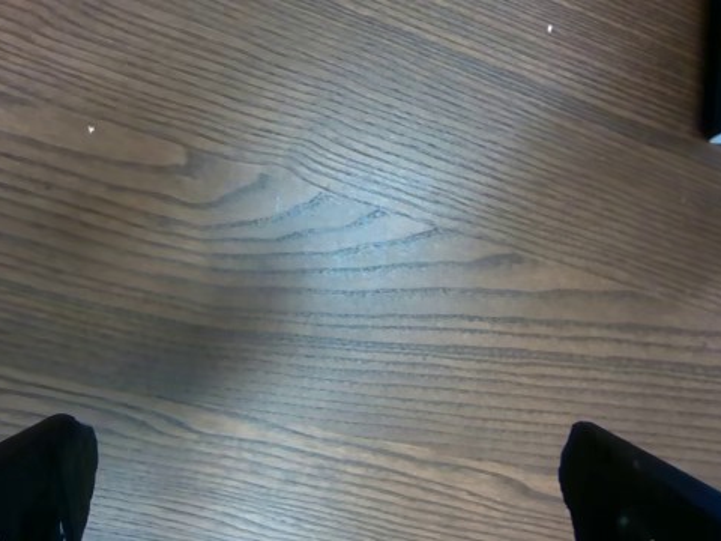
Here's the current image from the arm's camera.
The camera depth at the spot at <156, 71> is 22.1 cm.
The estimated distance from the spot at <156, 71> to the spot at <533, 142> is 19.9 cm.
From where the picture was taken, the spot at <637, 143> is about 29.2 cm away.
The Euclidean distance from the spot at <379, 391> to the spot at <473, 45> measures 19.0 cm.
From the viewpoint of this photo, the spot at <173, 362> is 23.6 cm away.
The range from the camera to the spot at <323, 242> is 25.0 cm.
From the lens, the spot at <533, 142> is about 27.5 cm away.
